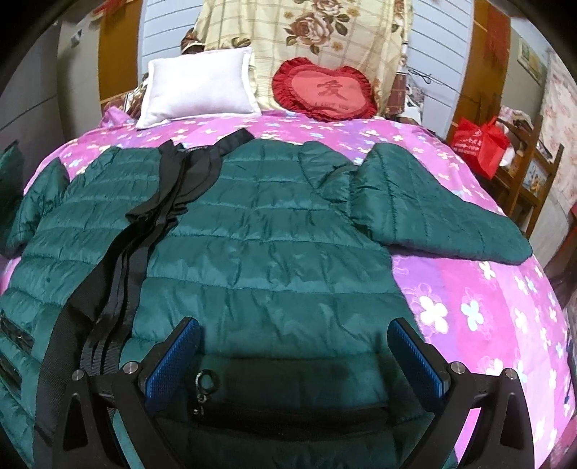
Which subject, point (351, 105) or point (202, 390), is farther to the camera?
point (351, 105)

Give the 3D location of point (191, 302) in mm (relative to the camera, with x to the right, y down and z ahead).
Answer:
(-63, 30, 130)

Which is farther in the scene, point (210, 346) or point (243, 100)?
point (243, 100)

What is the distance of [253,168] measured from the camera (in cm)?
26.4

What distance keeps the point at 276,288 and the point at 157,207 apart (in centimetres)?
14.2

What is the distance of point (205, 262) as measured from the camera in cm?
15.4

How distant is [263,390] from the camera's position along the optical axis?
0.100 metres

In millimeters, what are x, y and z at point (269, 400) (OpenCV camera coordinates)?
(-11, 75, 97)

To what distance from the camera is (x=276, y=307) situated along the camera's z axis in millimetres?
138

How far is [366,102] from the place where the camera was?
0.758m

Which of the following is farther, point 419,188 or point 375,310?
point 419,188

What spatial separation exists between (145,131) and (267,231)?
59.6cm

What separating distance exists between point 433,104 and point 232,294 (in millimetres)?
1339

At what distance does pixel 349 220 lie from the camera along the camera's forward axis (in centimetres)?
21.6

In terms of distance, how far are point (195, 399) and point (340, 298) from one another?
0.368ft

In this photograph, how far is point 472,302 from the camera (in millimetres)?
184

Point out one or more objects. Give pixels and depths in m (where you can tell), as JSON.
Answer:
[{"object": "pink flowered bedspread", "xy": [479, 299], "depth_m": 0.186}, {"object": "red bag", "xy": [479, 141]}, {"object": "white pillow", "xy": [198, 86], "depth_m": 0.521}, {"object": "red heart cushion", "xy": [324, 90], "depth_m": 0.719}, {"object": "floral blanket", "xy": [373, 129], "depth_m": 0.649}, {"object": "dark green quilted jacket", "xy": [267, 231], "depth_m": 0.190}]

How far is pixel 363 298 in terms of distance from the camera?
15.0 centimetres
